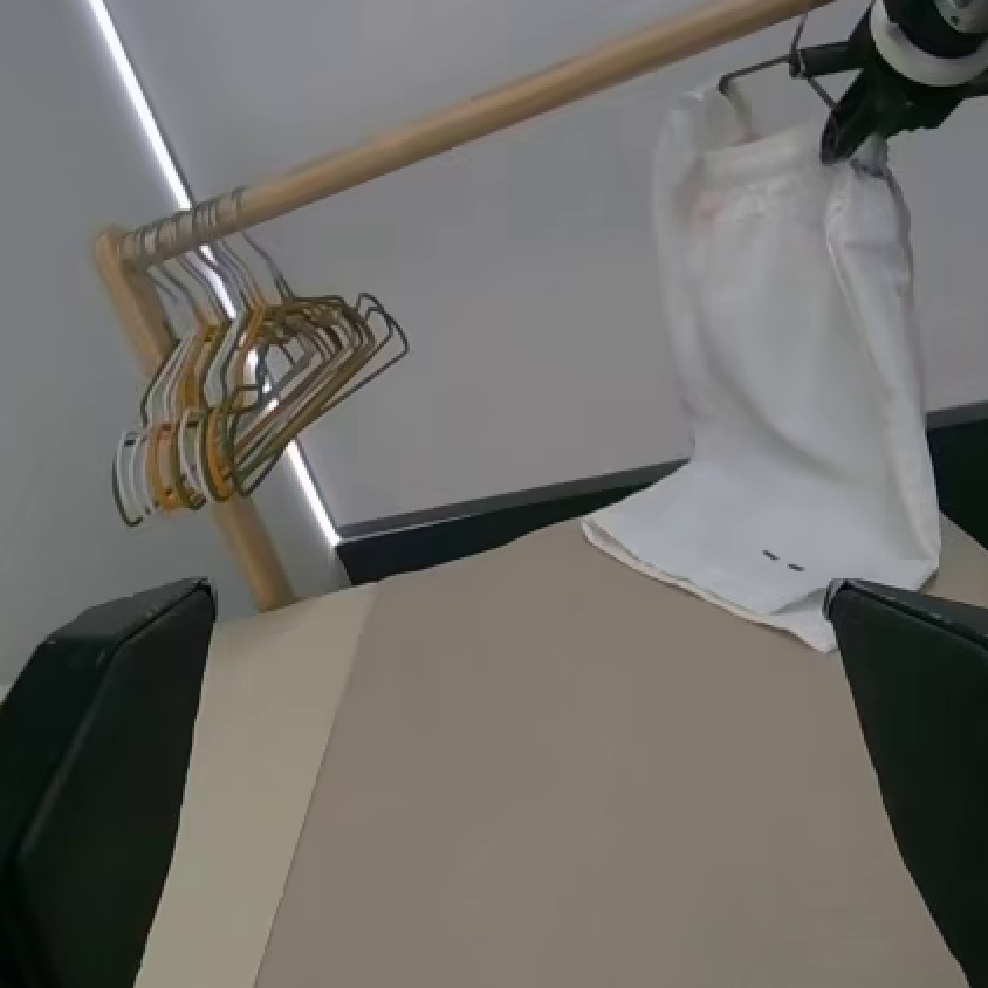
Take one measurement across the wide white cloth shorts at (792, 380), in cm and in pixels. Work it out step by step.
Physical span: about 27.8 cm
Edges: (747, 619), (834, 164)
Span in the image = sqrt((834 - 747)^2 + (619 - 164)^2) = 463 px
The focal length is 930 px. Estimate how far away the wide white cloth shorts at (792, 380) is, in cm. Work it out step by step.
Depth = focal length * physical span / span in the image = 930 * 27.8 / 463 = 55.8 cm
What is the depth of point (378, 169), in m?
0.701
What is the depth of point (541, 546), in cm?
70.6
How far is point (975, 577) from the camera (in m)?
0.475
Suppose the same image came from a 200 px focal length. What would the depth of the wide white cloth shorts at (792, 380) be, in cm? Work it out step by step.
Depth = focal length * physical span / span in the image = 200 * 27.8 / 463 = 12.0 cm
